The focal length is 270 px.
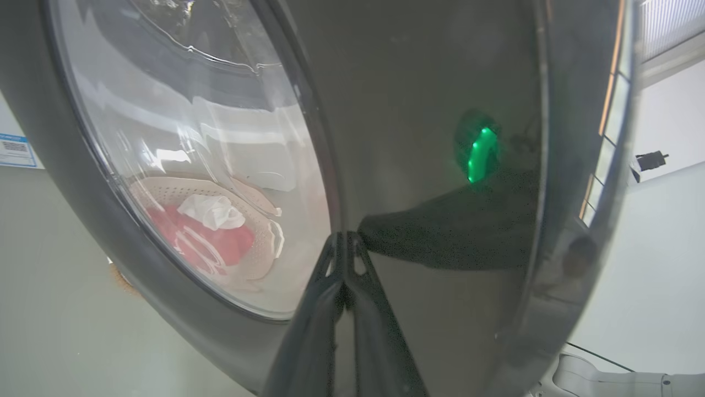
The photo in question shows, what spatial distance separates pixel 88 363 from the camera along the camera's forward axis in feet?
1.39

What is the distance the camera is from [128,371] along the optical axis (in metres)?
0.45
